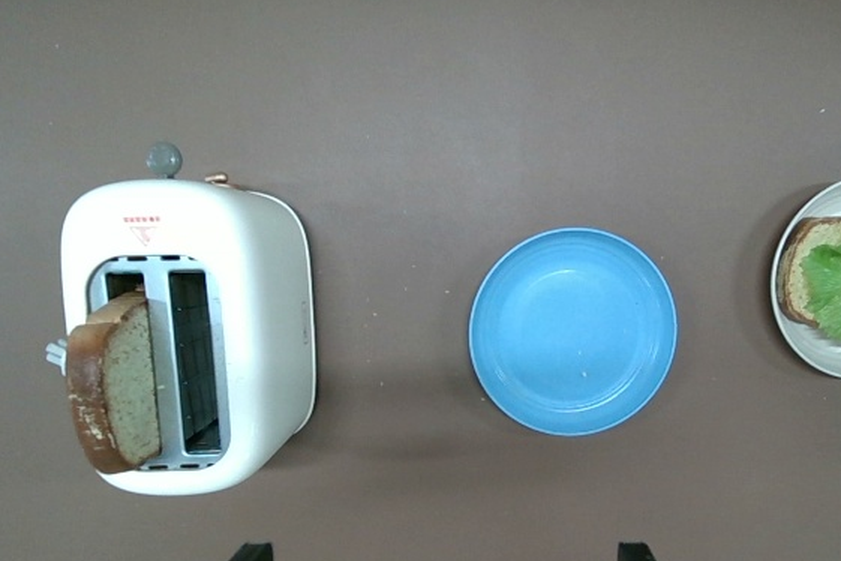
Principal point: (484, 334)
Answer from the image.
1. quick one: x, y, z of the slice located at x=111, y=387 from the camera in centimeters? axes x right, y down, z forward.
(-22.4, 3.2, 34.5)
